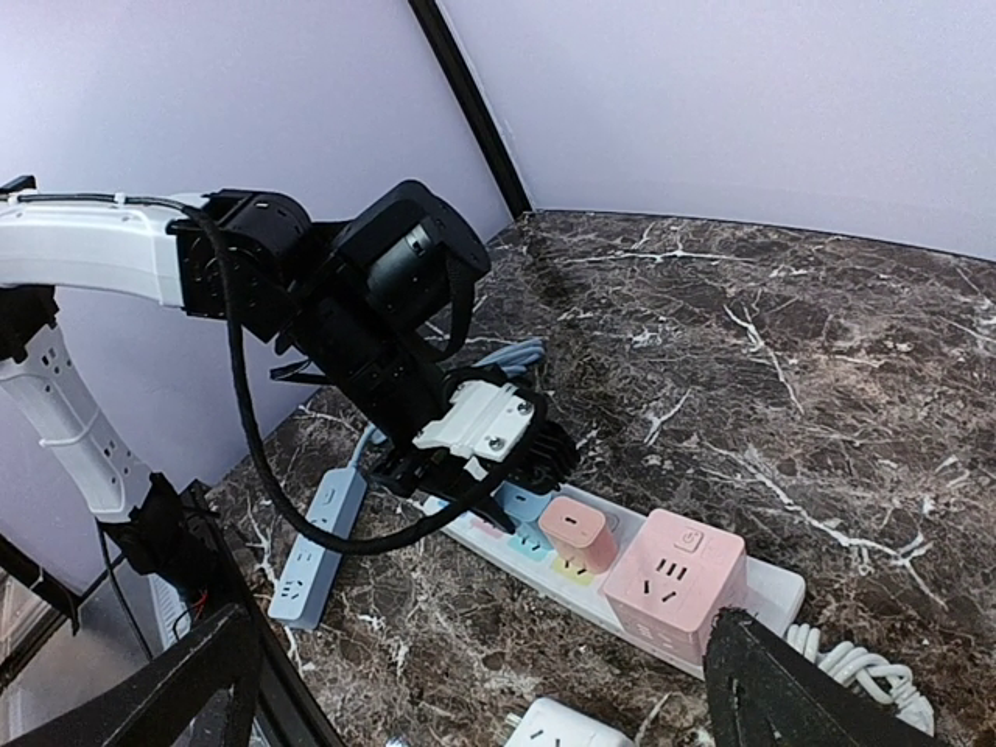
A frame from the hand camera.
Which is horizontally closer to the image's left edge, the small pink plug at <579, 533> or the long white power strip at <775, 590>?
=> the small pink plug
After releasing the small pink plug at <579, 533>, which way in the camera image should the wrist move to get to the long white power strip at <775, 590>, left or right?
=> right
